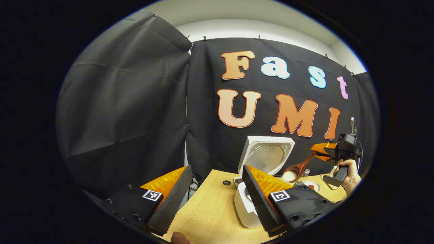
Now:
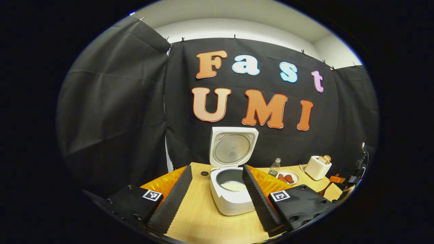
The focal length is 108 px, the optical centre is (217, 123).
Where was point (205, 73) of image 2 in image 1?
[232, 74]
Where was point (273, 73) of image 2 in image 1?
[303, 78]
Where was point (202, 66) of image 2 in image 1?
[228, 66]
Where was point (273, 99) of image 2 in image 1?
[304, 105]
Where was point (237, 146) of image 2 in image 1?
[271, 158]
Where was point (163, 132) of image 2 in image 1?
[184, 136]
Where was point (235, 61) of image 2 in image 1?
[263, 62]
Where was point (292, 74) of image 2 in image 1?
[320, 79]
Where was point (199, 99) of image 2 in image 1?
[226, 102]
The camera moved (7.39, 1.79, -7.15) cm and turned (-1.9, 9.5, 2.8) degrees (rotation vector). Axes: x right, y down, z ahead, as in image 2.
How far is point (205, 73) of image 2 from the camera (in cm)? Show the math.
In image 1: (232, 74)
Lens distortion: too large to triangulate
Depth: about 84.8 cm
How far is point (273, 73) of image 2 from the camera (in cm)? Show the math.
In image 1: (303, 78)
Lens distortion: too large to triangulate
Depth: about 75.1 cm
